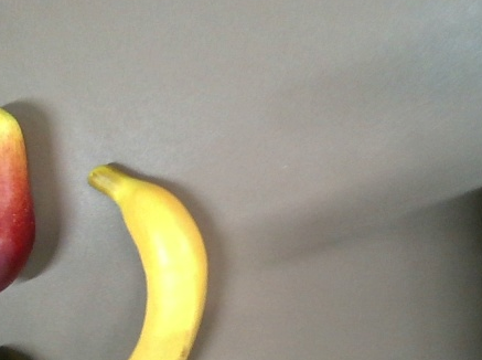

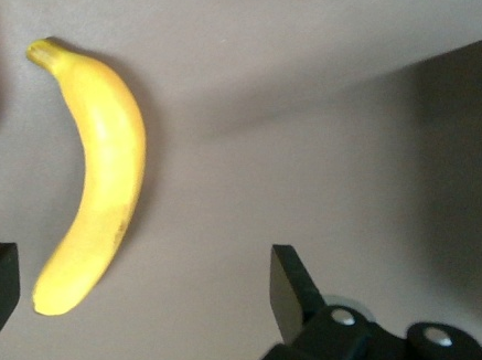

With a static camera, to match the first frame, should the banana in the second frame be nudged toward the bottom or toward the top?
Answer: toward the bottom
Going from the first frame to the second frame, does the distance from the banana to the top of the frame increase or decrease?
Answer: decrease
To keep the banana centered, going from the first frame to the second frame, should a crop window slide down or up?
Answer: up
